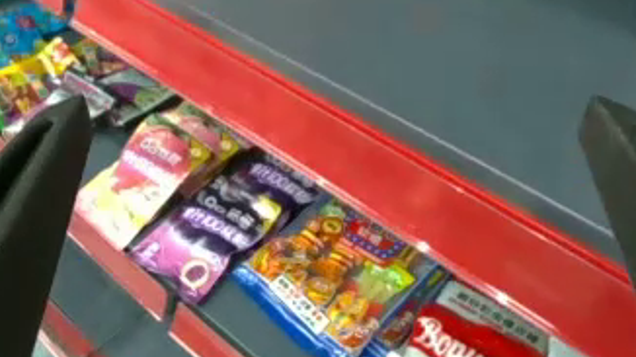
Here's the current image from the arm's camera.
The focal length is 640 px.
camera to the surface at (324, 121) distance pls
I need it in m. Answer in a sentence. The z-distance from the camera to the surface at (324, 121) is 0.302 m.
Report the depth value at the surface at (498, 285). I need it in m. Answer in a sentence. From where the picture was taken, the surface at (498, 285) is about 0.271 m away.
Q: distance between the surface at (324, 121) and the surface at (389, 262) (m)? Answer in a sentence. The Euclidean distance from the surface at (324, 121) to the surface at (389, 262) measures 0.423 m.
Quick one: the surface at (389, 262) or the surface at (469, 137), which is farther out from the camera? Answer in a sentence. As for the surface at (469, 137) and the surface at (389, 262), the farther away is the surface at (389, 262).
